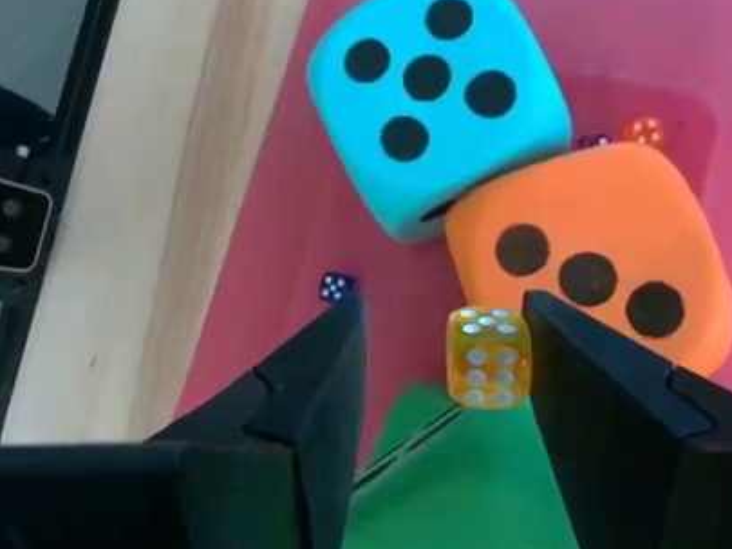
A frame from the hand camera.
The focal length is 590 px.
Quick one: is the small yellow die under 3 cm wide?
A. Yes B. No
A.
